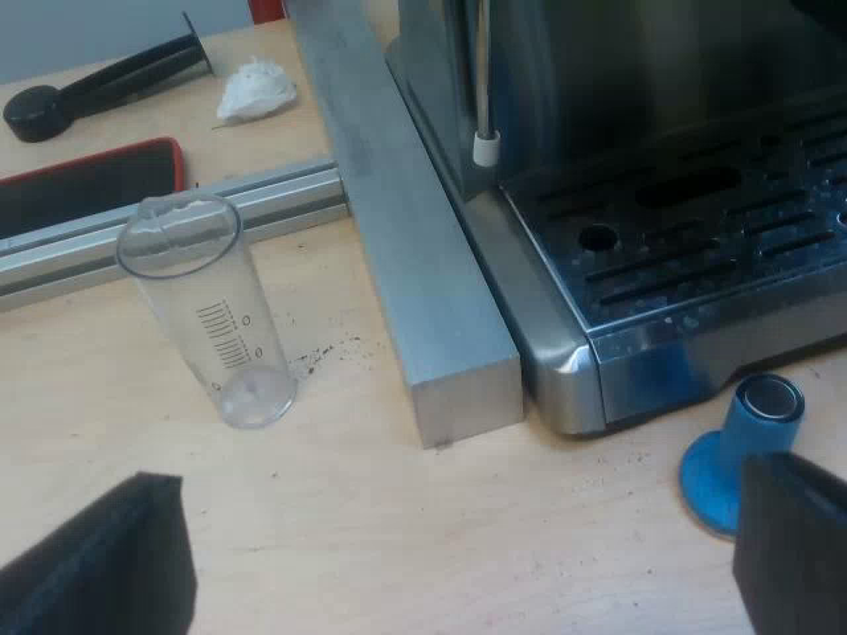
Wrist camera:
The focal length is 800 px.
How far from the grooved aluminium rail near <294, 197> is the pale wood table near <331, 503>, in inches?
roughly 8.0 in

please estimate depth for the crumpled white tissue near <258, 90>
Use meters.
roughly 0.585 m

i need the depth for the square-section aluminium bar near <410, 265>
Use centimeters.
roughly 40.5 cm

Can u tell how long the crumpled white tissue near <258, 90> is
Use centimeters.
roughly 5.8 cm

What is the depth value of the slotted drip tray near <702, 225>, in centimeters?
roughly 39.0 cm

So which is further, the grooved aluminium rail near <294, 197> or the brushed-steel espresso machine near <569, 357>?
the grooved aluminium rail

